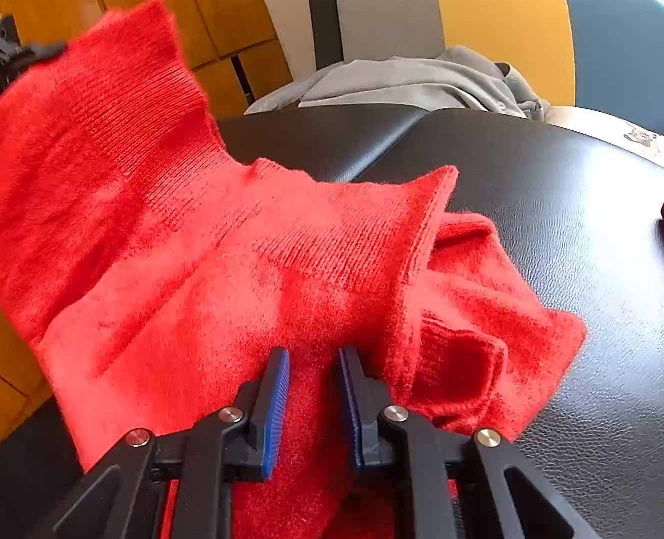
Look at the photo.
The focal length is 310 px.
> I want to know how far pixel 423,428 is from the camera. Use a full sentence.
Pixel 423,428 lies at roughly 69mm from the camera.
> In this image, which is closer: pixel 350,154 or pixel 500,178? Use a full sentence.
Weighing pixel 350,154 against pixel 500,178 for camera distance, the nearer is pixel 500,178.
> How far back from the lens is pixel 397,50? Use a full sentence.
The depth of pixel 397,50 is 780mm.
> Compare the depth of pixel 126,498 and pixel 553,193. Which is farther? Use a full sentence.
Looking at pixel 126,498 and pixel 553,193, the one further back is pixel 553,193.
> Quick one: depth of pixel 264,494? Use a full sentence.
In camera coordinates, pixel 264,494 has a depth of 83mm.
